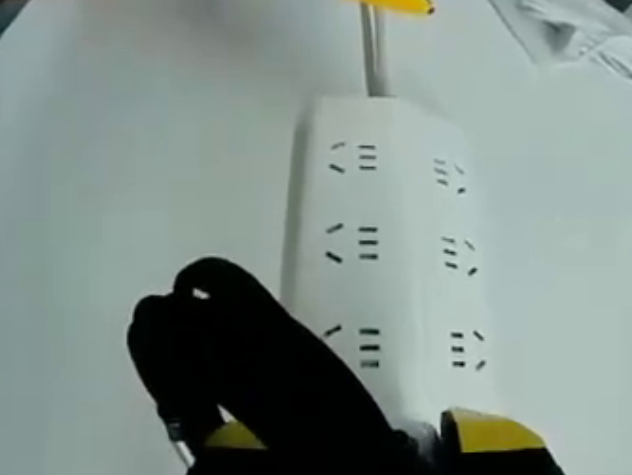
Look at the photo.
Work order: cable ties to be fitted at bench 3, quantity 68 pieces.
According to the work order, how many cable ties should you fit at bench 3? The work order calls for 68 pieces.
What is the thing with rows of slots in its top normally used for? Powering several electrical devices
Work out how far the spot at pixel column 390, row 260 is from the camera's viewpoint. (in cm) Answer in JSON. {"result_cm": 17}
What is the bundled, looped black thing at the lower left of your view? A black cable
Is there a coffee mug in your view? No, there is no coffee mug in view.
